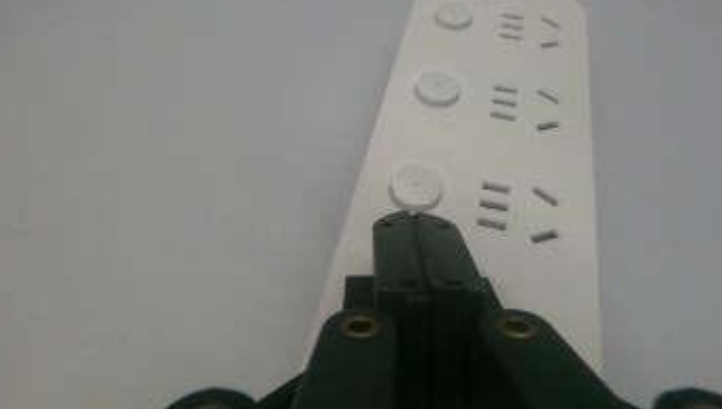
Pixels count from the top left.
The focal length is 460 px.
ok so the spot at x=96, y=126 and the spot at x=252, y=339, which one is further away from the camera in this shot
Answer: spot at x=96, y=126
How far is the round button located at x=418, y=186 from where the picture was taken, in cm?
Answer: 13.5
From the round button located at x=418, y=186, how far is the spot at x=211, y=314, in cm?
Answer: 7.5
How far does the spot at x=401, y=90 lie from the point of view of this shot, in cm?
Answer: 16.3
Distance of the spot at x=516, y=124 from the lens, in cm?
Answer: 15.4
Which is farther out, the spot at x=367, y=124 or the spot at x=326, y=252?
Answer: spot at x=367, y=124
Calculate the distance from the spot at x=401, y=90 to the spot at x=252, y=339. Measure in cm.
Answer: 9.7
